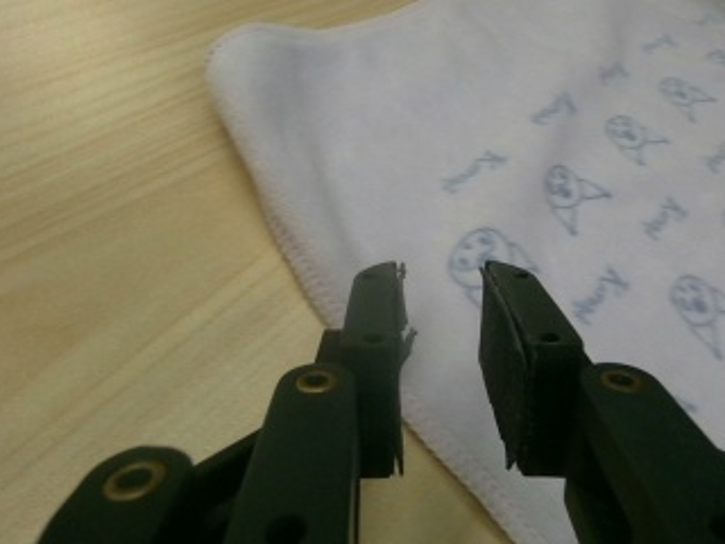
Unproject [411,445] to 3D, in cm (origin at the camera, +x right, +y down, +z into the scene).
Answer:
(1.3, 4.4, 12.5)

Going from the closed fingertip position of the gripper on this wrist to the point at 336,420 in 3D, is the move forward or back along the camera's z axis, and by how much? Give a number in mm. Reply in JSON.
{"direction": "back", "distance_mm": 50}

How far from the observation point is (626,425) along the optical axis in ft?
0.19

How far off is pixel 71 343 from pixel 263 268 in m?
0.05

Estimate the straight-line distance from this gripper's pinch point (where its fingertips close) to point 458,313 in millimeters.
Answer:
20

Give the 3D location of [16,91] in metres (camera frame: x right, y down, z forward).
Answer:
(-0.107, -0.056, 0.160)

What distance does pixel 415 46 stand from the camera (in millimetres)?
205

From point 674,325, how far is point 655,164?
0.242ft

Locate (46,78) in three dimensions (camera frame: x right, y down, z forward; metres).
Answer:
(-0.102, -0.062, 0.164)

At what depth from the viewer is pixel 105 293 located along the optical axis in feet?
0.43

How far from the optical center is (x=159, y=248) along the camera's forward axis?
0.14 metres

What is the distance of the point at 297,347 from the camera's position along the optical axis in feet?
0.44

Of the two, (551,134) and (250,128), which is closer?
(250,128)

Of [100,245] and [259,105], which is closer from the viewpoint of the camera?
[100,245]

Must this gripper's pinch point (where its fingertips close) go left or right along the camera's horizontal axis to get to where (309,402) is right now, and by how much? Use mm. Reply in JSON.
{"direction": "left", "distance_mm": 24}

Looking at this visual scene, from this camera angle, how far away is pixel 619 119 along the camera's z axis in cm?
20.2

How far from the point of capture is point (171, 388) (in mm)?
123

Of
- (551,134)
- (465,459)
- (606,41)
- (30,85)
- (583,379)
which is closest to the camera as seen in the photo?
(583,379)

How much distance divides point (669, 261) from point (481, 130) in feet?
0.27

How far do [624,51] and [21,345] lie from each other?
10.65 inches

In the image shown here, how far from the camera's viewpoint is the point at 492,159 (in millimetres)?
173

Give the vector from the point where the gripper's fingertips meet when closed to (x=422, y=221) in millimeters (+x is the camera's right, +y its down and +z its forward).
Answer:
(2, -24, 41)

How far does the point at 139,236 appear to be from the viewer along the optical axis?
0.466 ft

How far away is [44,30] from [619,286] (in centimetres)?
21.3

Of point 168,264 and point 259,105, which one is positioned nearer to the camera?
point 168,264

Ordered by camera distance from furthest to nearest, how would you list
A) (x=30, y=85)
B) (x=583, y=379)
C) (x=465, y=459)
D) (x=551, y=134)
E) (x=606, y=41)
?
1. (x=606, y=41)
2. (x=551, y=134)
3. (x=30, y=85)
4. (x=465, y=459)
5. (x=583, y=379)

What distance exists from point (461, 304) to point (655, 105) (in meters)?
0.16
